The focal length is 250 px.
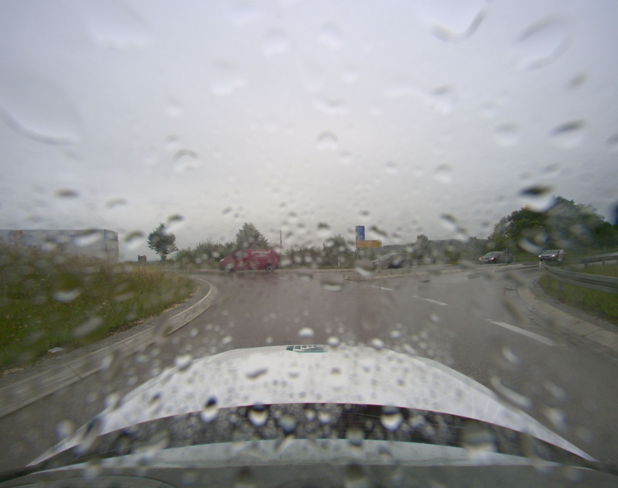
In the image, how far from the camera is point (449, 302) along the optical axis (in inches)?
289

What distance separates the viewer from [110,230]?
20017 millimetres

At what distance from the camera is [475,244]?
45231 millimetres

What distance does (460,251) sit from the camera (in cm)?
4259

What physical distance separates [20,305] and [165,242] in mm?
32131

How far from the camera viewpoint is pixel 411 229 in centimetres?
1522

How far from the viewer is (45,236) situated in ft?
59.8

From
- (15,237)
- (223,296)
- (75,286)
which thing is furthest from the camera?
(15,237)

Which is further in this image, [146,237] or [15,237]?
[146,237]

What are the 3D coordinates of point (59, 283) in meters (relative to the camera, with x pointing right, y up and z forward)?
(-6.80, -1.05, 6.71)

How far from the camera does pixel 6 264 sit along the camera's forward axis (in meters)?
6.25

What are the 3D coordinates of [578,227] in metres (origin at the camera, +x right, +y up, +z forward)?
(67.26, 3.93, 65.10)

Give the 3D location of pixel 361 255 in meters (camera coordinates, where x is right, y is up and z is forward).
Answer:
(6.99, -1.51, 33.99)

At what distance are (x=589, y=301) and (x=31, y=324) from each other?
10.9 meters

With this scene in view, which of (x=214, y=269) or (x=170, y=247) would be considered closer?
(x=214, y=269)

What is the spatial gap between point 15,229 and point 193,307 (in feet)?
71.4

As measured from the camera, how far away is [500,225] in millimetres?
73934

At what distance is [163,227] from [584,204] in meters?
107

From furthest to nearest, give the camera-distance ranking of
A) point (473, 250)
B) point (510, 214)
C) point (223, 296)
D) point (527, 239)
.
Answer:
point (510, 214)
point (527, 239)
point (473, 250)
point (223, 296)

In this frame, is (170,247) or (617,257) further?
(170,247)

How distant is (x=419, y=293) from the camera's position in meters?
8.84

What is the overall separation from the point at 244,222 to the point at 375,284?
74.0ft

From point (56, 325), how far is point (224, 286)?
766 centimetres
